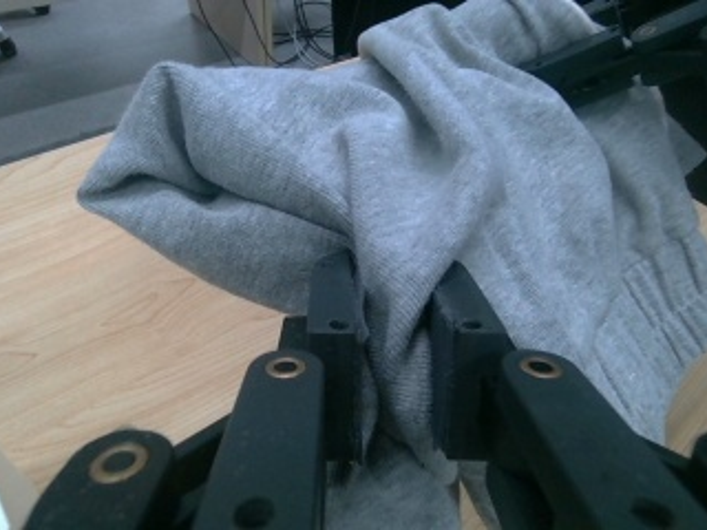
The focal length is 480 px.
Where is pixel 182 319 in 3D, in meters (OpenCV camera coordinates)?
(-0.105, 0.033, 0.291)

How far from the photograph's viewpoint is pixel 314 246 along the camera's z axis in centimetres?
11.4

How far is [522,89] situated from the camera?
16.9cm

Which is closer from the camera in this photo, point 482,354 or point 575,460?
point 575,460

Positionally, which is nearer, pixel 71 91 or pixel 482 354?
pixel 482 354

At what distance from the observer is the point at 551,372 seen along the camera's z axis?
71 millimetres

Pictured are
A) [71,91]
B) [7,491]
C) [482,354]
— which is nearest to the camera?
[482,354]

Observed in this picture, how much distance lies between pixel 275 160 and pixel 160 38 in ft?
6.372

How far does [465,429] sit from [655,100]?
0.178 meters

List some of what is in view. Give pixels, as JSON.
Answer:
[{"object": "cloth", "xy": [442, 188]}]

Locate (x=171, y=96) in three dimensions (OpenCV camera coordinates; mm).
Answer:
(-44, -41, 114)

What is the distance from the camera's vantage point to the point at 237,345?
28.3cm

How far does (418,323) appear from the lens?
0.094 metres

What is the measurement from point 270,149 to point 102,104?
5.214 feet

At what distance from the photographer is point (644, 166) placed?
0.190 meters

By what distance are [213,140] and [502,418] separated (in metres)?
0.085

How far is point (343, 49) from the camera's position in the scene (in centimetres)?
142.6

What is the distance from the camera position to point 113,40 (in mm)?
1694
